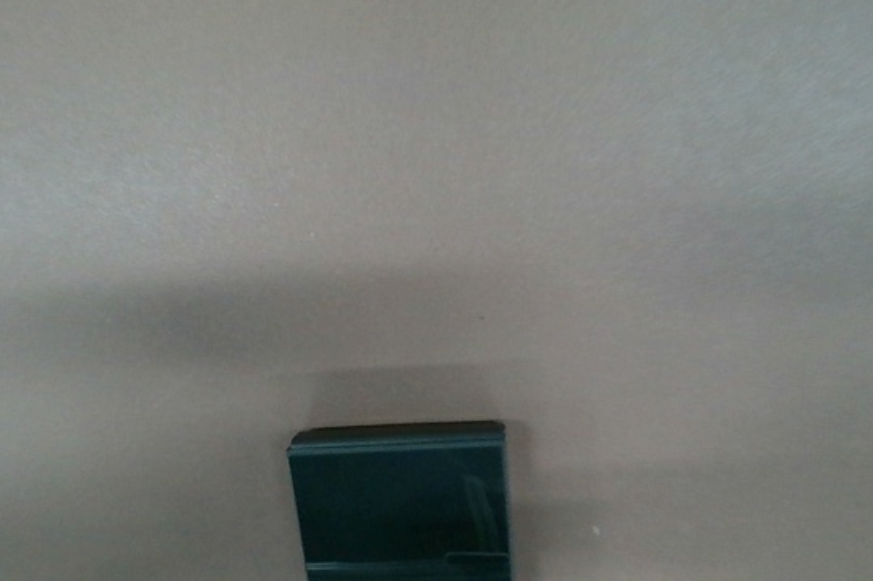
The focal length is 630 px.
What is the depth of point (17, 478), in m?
0.239
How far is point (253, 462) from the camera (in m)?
0.225
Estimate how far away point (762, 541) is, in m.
0.211
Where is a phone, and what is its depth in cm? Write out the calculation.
Pixel: (404, 541)
Opposite edges: (303, 551), (510, 538)
Span in the image = √((510 − 303)² + (551 − 538)²) = 207 px
Actual span ≈ 6.9 cm
Depth = focal length × actual span ÷ span in the image = 630 × 6.9 ÷ 207 = 21.0 cm
